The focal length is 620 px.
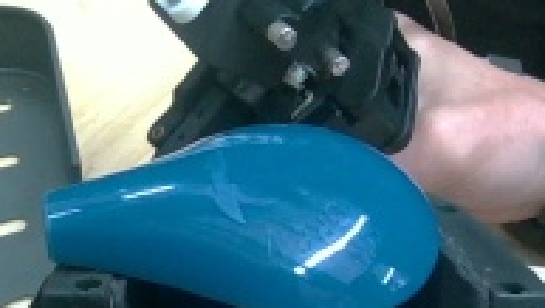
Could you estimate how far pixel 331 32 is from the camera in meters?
0.17

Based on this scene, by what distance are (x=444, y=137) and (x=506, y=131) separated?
26 mm

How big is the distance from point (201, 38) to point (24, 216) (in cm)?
13.5

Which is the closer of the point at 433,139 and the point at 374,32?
the point at 374,32

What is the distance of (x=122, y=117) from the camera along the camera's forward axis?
31.3cm

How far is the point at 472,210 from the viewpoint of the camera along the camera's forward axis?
228mm

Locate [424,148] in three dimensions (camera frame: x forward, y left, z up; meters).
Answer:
(0.203, -0.048, 0.001)

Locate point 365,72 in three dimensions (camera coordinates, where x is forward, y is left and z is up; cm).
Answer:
(18.0, -2.6, 2.3)

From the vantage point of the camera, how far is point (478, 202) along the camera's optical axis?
0.22 metres

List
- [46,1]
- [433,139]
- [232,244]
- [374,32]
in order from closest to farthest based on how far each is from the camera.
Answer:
1. [232,244]
2. [374,32]
3. [433,139]
4. [46,1]

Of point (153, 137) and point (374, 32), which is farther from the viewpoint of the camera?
point (153, 137)

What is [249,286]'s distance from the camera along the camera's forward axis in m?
0.08

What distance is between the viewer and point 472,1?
1.13 m

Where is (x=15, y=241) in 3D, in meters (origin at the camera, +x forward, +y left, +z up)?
(0.240, 0.105, -0.035)

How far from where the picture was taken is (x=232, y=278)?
7.6 centimetres

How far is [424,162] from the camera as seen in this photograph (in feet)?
0.67

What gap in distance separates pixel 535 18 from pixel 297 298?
1131 mm

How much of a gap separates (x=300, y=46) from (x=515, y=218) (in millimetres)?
126

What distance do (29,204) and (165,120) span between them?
81 millimetres

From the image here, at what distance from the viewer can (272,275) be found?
2.97 inches

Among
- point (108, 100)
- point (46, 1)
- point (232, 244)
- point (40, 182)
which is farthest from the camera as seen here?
point (46, 1)

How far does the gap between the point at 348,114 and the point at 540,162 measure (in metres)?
0.09
